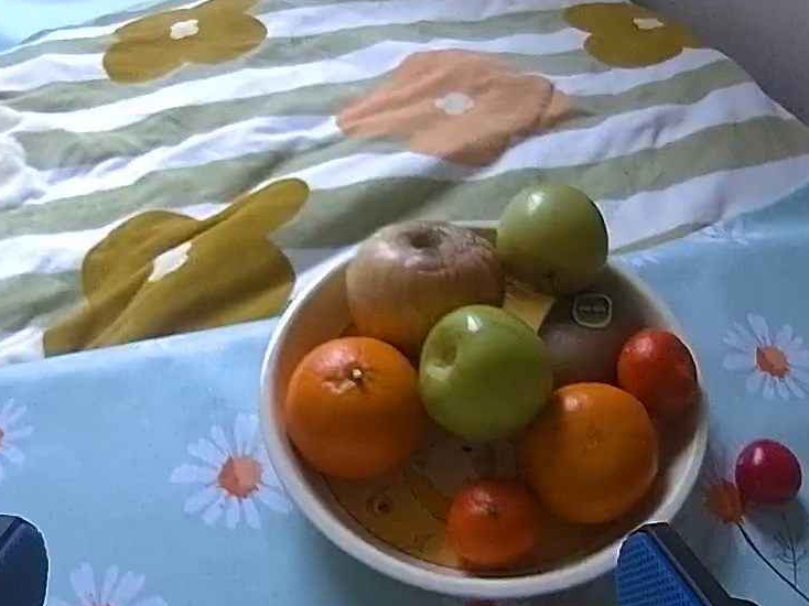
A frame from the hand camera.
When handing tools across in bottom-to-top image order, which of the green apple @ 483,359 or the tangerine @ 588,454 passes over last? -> the green apple
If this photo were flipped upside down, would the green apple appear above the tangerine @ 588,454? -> no
